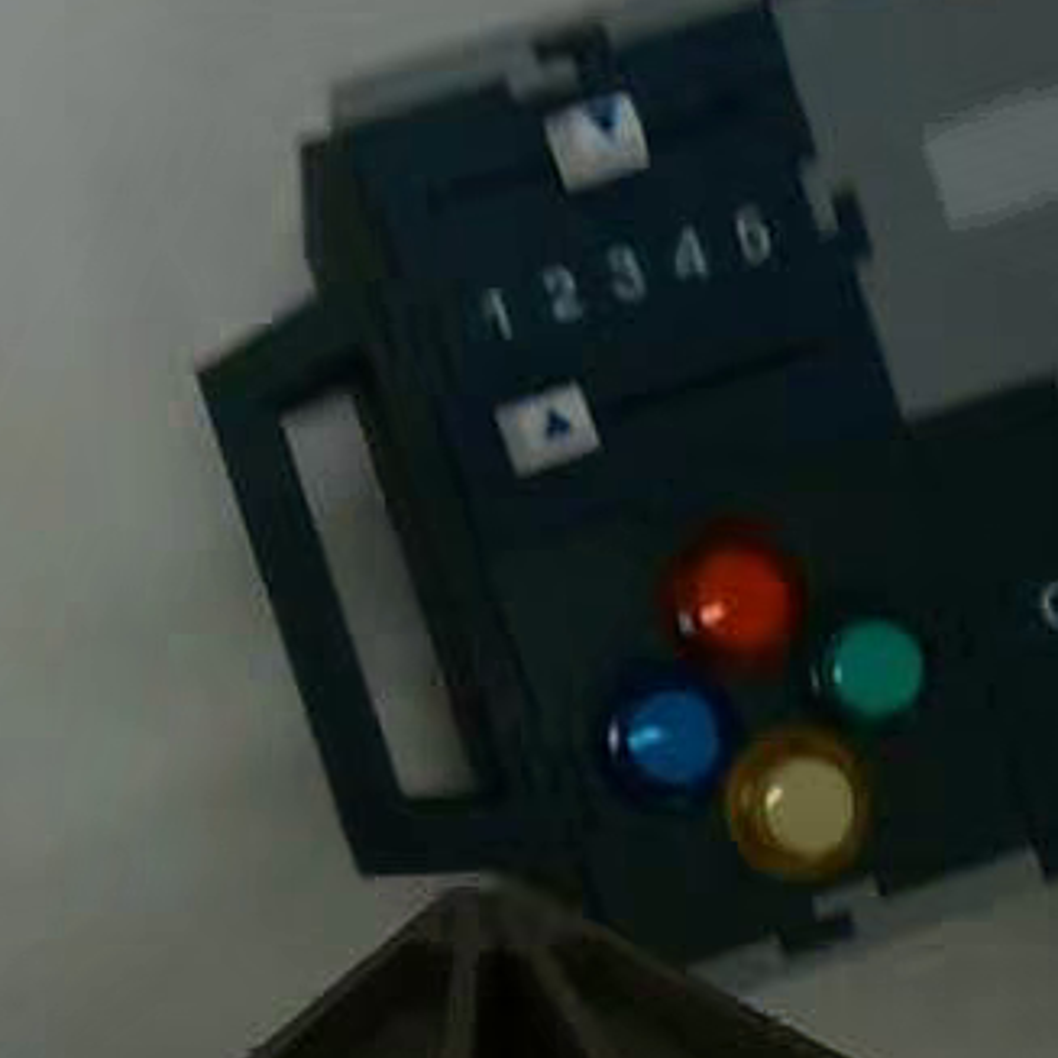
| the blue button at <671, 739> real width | 2.5 cm |
